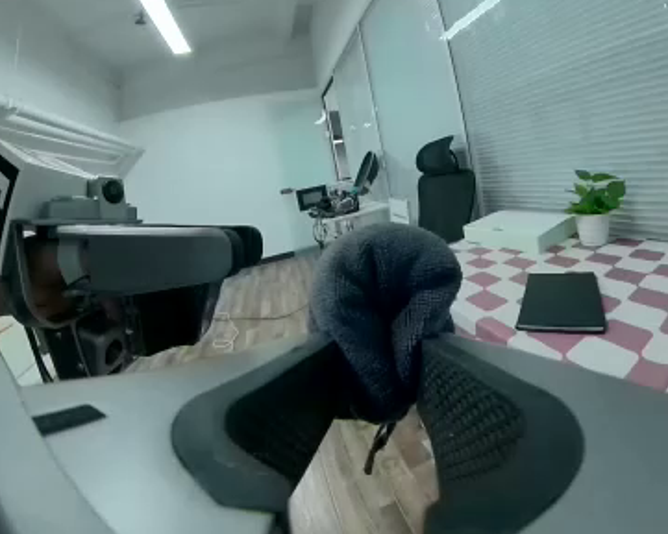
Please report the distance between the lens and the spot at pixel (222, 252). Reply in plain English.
Seen from the camera, the spot at pixel (222, 252) lies at a depth of 0.13 meters.
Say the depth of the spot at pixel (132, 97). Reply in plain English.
The range from the camera to the spot at pixel (132, 97) is 3.34 meters.
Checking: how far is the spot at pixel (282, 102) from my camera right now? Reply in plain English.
The distance between the lens and the spot at pixel (282, 102) is 3.71 meters.
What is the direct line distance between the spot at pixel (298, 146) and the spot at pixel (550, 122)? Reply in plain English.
Straight-line distance, the spot at pixel (298, 146) to the spot at pixel (550, 122): 3.71 meters.
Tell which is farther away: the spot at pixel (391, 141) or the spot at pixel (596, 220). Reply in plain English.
Of the spot at pixel (391, 141) and the spot at pixel (596, 220), the one sitting further away is the spot at pixel (391, 141).
